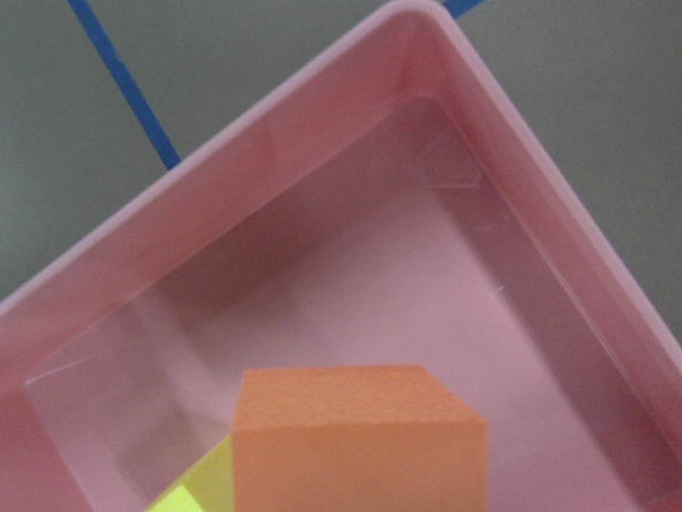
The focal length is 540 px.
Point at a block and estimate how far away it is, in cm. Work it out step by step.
Pixel: (359, 446)
Edge pixels: (233, 450), (487, 450)
Span in pixels = 487 - 233 = 254 px
Physical span ~ 4.6 cm
Depth = focal length * physical span / span in pixels = 540 * 4.6 / 254 = 9.8 cm
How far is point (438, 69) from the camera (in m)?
0.229
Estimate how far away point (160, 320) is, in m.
0.306
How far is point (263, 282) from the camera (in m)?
0.287
